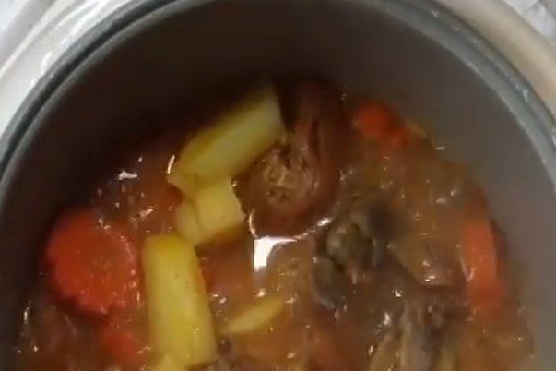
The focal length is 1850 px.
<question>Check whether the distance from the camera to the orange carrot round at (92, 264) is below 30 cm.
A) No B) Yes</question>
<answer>A) No</answer>
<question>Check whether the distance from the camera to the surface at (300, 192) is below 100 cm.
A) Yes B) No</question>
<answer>A) Yes</answer>
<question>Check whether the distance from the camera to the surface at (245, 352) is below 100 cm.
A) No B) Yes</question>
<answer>B) Yes</answer>
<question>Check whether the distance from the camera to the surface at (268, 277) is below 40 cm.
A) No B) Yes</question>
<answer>A) No</answer>
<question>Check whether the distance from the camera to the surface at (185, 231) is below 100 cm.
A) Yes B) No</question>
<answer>A) Yes</answer>
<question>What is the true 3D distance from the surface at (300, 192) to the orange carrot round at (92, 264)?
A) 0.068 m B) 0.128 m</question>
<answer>A) 0.068 m</answer>
